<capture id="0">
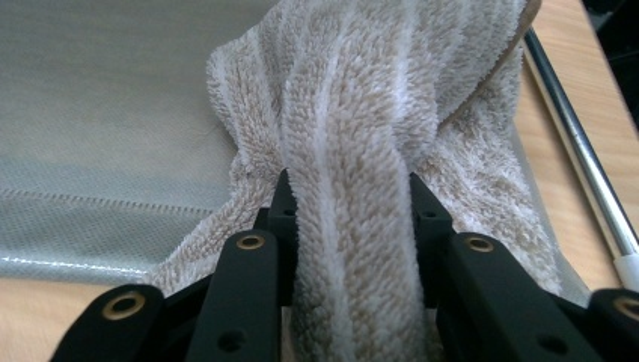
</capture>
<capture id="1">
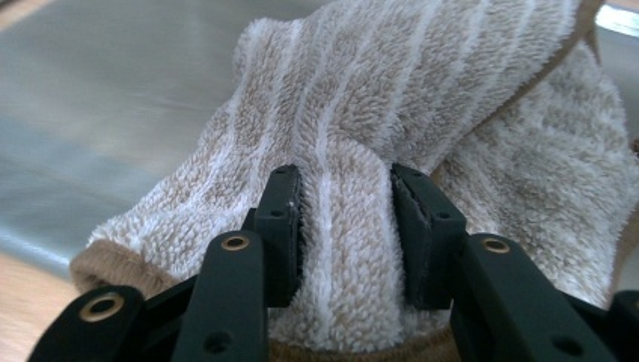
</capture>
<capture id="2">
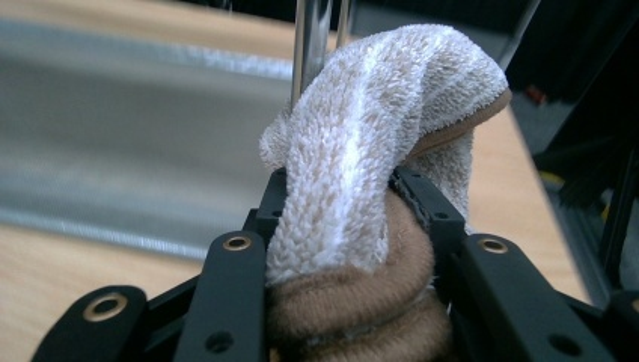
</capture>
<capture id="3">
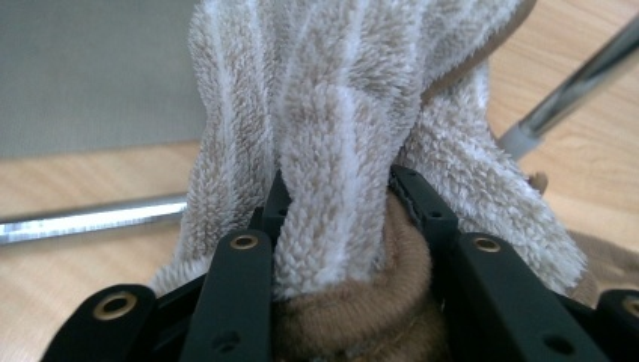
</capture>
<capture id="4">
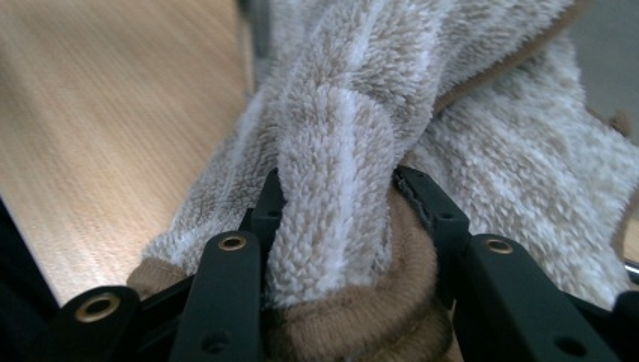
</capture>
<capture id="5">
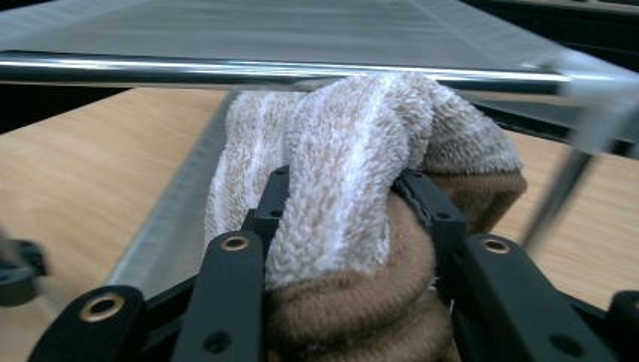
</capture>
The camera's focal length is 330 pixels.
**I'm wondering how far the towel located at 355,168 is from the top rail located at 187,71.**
roughly 0.076 meters

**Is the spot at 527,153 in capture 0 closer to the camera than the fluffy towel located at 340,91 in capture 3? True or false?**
false

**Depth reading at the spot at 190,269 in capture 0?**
roughly 0.082 meters

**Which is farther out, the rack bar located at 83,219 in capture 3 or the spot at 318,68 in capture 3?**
the rack bar located at 83,219 in capture 3

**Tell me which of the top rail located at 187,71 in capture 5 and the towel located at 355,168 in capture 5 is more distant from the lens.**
the top rail

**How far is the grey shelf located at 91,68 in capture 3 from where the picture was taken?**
roughly 0.132 meters

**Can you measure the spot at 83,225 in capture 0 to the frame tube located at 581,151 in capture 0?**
roughly 0.216 meters

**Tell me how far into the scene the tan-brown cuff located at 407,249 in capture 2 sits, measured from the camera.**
roughly 0.077 meters

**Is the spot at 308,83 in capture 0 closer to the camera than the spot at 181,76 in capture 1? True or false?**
true

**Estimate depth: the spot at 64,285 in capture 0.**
roughly 0.101 meters

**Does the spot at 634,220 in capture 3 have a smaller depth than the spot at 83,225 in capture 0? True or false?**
false

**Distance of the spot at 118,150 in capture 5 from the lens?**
roughly 0.419 meters

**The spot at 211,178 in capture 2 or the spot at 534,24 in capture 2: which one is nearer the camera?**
the spot at 211,178 in capture 2

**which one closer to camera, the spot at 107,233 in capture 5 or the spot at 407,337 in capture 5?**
the spot at 407,337 in capture 5

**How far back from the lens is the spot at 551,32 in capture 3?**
roughly 0.204 meters

